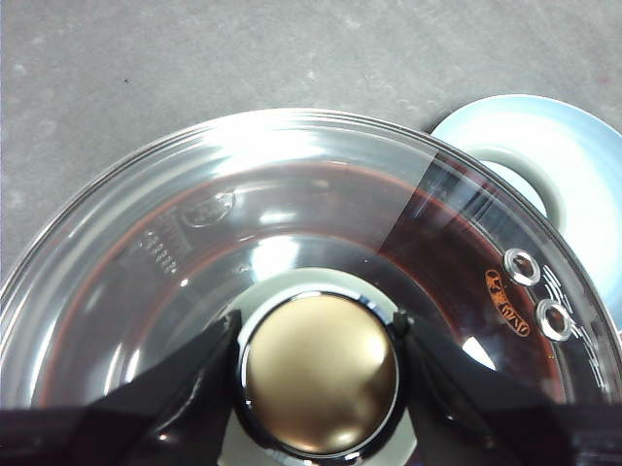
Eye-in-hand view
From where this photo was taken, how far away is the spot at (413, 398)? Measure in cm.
~11.1 cm
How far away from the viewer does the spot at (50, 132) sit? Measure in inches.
~13.6 in
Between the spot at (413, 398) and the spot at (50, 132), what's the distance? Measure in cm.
~35.3 cm
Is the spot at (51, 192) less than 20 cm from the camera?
No
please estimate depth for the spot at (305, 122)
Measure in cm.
~20.6 cm
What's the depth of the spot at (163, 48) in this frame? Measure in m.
~0.384 m
